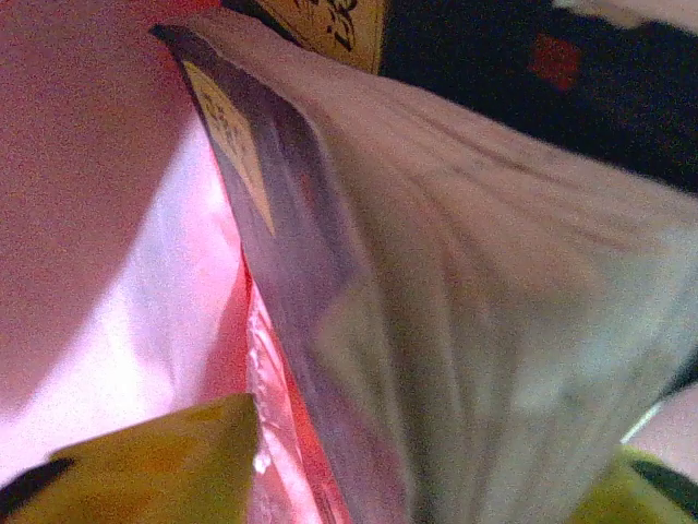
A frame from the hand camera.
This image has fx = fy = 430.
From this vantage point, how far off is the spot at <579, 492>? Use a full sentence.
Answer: The distance between the camera and the spot at <579, 492> comes out to 2.3 in.
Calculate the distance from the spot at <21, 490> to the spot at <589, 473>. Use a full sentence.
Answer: The straight-line distance between the spot at <21, 490> and the spot at <589, 473> is 3.1 in.
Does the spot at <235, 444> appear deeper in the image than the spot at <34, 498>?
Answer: Yes
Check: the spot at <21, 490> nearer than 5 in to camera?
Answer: Yes
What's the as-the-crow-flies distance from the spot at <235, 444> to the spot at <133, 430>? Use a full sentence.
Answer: The 3D distance between the spot at <235, 444> and the spot at <133, 430> comes to 0.7 in.
